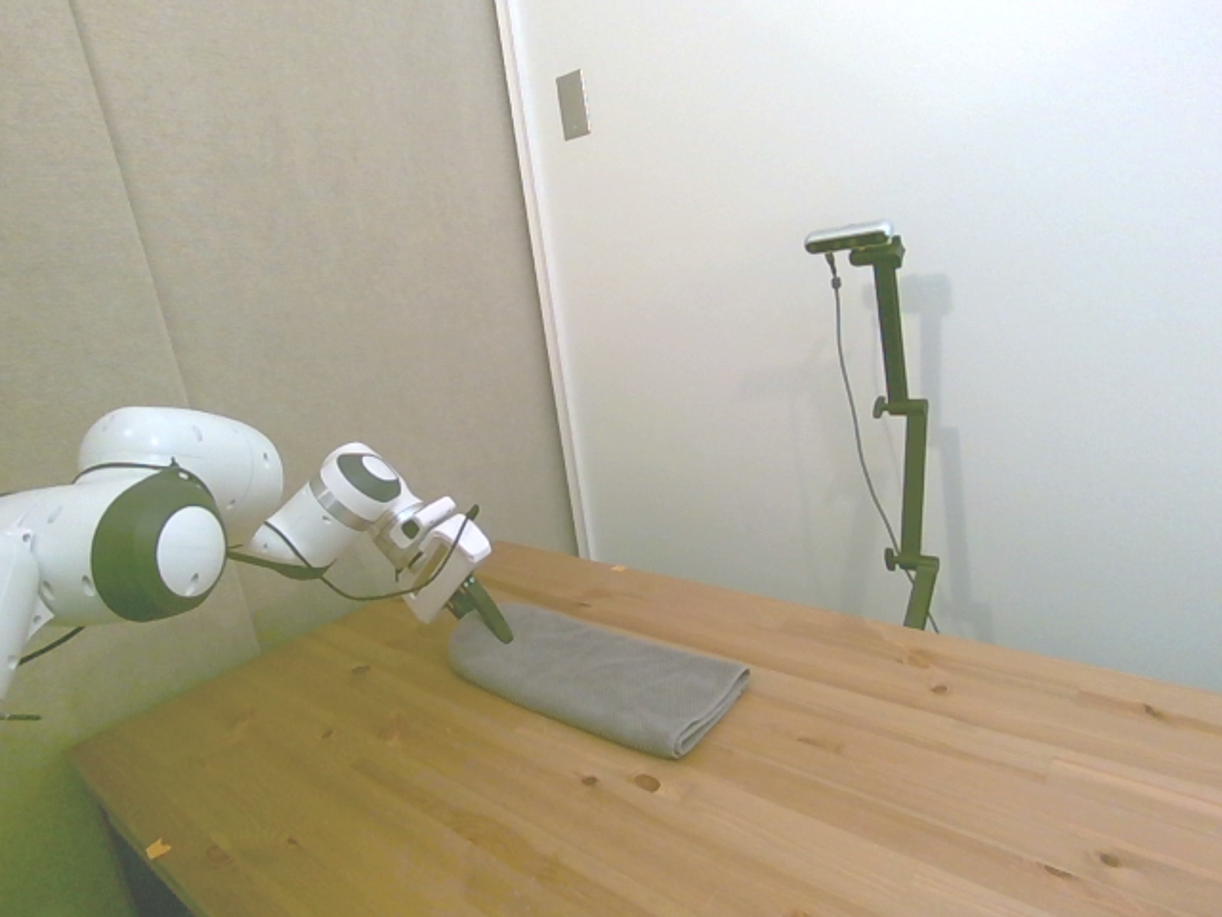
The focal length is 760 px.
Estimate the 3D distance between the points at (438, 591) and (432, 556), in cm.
5.2
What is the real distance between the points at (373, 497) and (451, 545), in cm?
11.6
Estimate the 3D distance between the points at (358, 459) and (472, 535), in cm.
17.3
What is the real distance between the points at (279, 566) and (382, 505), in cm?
14.0
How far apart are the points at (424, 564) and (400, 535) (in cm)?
5.8
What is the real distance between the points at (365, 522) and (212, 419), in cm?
26.6
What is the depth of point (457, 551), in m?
0.98
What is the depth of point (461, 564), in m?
0.98
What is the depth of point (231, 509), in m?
0.72
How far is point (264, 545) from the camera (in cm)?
87.3
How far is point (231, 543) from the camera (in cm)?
79.8
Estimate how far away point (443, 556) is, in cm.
99.8
